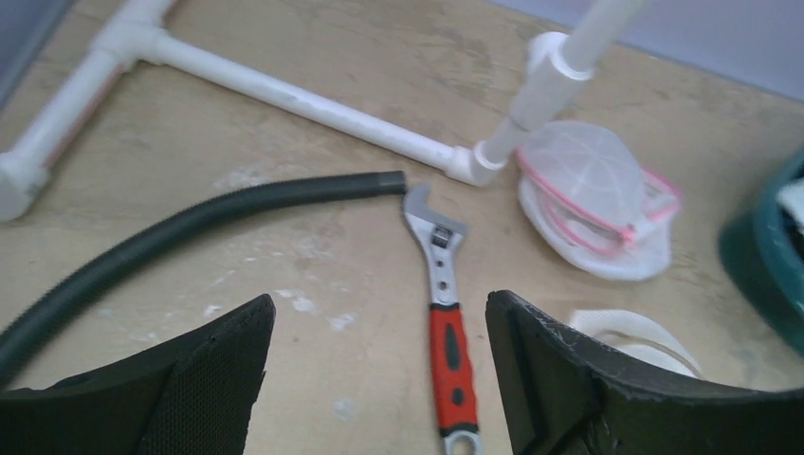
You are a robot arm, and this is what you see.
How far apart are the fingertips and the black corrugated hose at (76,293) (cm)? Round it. 27
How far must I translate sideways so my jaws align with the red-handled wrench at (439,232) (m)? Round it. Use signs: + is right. 0.04
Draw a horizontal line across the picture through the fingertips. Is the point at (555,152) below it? no
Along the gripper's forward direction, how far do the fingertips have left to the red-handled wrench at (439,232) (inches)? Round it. 7
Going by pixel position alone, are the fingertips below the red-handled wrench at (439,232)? yes
